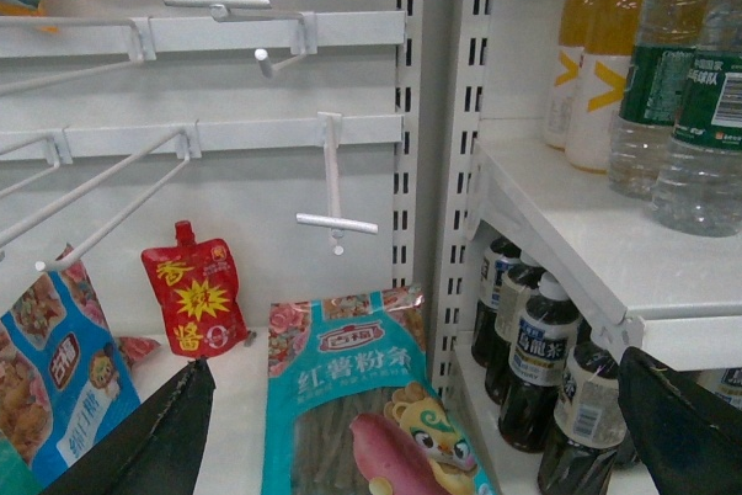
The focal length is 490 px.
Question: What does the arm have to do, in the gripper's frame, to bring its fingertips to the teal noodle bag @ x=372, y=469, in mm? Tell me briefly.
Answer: Roughly 2mm left, 280mm down and 192mm forward.

